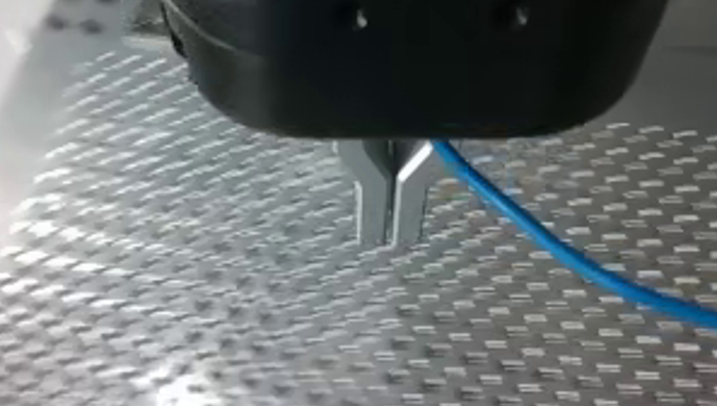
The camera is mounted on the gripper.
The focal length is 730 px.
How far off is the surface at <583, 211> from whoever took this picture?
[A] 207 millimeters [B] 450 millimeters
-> [B]
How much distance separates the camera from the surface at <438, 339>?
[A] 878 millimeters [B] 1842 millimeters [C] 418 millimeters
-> [C]
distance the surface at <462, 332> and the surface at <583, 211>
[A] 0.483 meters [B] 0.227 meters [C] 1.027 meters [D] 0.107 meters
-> [D]
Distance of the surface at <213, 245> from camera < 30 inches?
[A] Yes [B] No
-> [A]
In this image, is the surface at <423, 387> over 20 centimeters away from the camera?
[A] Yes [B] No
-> [A]
